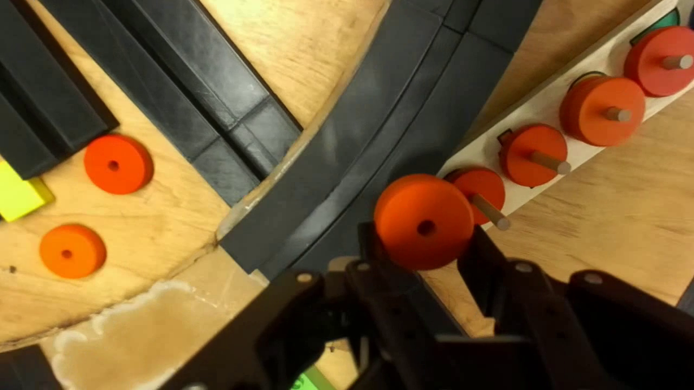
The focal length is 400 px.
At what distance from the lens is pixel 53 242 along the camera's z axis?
25.6 centimetres

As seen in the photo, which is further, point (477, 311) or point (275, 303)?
point (477, 311)

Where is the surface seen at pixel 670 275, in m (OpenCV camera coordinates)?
(0.227, 0.055, 0.281)

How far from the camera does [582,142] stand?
0.778 ft

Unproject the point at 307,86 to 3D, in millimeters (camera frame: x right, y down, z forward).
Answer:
(-25, -66, 237)

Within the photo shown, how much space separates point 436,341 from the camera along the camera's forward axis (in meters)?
0.087

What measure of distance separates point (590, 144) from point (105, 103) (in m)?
0.281

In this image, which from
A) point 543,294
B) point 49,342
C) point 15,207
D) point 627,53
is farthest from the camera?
point 49,342

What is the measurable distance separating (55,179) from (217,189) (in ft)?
0.349

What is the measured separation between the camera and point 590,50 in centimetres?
22.7

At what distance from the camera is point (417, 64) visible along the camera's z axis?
7.59 inches

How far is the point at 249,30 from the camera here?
22.7cm

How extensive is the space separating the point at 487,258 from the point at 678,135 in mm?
204

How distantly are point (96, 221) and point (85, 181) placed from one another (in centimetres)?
2.7

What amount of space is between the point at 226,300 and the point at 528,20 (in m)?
0.228

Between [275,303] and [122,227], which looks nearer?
[275,303]

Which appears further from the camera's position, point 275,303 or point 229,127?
point 229,127

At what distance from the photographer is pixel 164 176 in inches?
9.92

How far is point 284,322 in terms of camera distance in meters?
0.099

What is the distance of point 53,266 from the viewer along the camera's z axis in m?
0.260

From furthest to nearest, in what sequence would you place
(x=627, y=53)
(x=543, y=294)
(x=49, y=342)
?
(x=49, y=342)
(x=627, y=53)
(x=543, y=294)

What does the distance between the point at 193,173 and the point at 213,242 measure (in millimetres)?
47

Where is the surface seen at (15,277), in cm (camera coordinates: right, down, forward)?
(-22.7, 5.5, 27.2)
